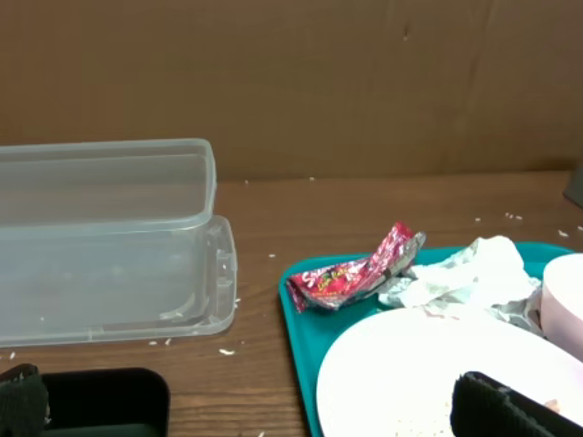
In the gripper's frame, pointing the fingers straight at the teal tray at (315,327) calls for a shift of 5.3 centimetres right and 14.6 centimetres down.
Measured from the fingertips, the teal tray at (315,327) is 26.1 centimetres away.
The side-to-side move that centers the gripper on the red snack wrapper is 6.8 centimetres right.
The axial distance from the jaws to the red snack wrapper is 23.8 centimetres.
